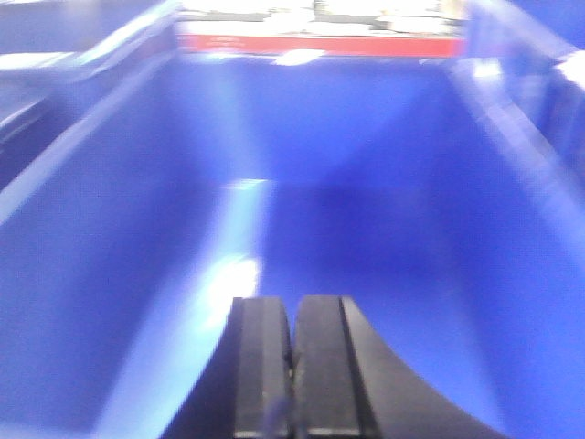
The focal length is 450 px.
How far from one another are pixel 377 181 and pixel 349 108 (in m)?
0.11

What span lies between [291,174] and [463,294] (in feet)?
0.88

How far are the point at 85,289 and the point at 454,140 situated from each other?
1.287 ft

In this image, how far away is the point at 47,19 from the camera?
2.444 ft

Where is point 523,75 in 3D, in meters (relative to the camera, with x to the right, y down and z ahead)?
(0.315, -0.176, 0.621)

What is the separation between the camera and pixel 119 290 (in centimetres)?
39.7

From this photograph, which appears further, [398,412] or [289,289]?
[289,289]

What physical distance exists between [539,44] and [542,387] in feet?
1.52

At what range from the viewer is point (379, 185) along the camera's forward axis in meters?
0.60

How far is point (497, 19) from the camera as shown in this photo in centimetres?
73.0

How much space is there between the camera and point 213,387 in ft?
0.27

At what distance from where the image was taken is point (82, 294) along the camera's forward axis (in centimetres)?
34.2

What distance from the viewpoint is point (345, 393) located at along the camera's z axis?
0.267ft

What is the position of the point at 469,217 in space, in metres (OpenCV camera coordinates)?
(0.170, 0.012, 0.435)

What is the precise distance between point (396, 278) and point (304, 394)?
391 mm

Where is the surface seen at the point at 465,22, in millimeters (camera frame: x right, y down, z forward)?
(294, -309, 771)

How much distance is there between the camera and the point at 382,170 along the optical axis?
58.8cm

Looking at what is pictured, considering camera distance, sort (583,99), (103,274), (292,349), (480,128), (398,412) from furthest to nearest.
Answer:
(583,99) > (480,128) > (103,274) > (292,349) > (398,412)

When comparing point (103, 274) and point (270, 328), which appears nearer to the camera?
point (270, 328)

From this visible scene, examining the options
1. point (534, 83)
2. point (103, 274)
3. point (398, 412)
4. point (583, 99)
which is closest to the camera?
point (398, 412)

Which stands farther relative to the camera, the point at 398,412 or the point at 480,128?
the point at 480,128

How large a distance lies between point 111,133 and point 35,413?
22.0 centimetres

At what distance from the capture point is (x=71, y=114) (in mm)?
460
